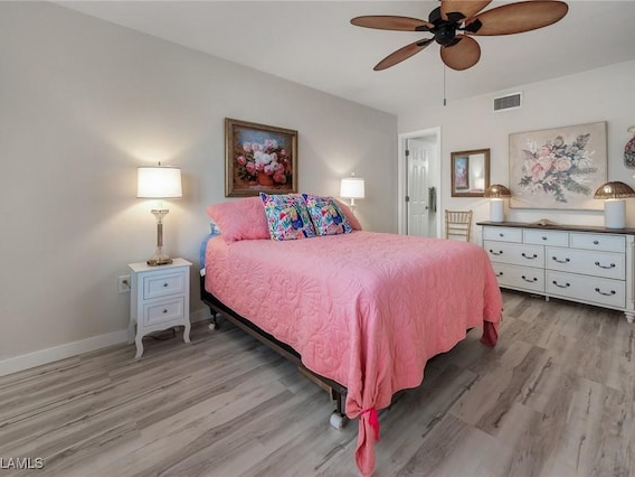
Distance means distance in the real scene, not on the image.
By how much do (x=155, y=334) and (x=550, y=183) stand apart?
4.33 meters

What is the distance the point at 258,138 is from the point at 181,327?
1.97 metres

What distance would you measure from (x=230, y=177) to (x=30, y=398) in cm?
211

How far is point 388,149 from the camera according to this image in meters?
4.78

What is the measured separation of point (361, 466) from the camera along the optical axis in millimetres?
1248

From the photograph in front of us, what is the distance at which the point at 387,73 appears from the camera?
3.27 metres

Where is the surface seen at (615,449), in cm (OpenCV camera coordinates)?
(132, 93, 135)

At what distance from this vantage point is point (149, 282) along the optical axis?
89.0 inches

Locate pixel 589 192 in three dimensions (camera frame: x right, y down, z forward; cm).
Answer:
(288, -49, 322)

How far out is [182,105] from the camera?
2.74 m

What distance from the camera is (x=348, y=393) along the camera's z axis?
1.32 meters

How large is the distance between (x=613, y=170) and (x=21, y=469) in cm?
489

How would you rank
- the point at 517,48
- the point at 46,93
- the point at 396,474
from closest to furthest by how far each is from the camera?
the point at 396,474 → the point at 46,93 → the point at 517,48

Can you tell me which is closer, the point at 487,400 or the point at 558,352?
the point at 487,400

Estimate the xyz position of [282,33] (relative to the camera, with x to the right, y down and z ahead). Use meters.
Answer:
(-0.28, -1.64, 2.49)

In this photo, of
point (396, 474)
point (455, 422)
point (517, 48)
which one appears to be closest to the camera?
point (396, 474)

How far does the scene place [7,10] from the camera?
2.00 meters

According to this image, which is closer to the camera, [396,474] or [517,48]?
[396,474]

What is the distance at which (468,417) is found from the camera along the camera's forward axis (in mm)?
1579

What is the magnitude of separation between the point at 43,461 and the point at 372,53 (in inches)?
136

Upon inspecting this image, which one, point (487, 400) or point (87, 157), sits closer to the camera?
point (487, 400)

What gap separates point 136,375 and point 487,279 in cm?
247

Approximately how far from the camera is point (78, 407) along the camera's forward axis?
1.74 meters
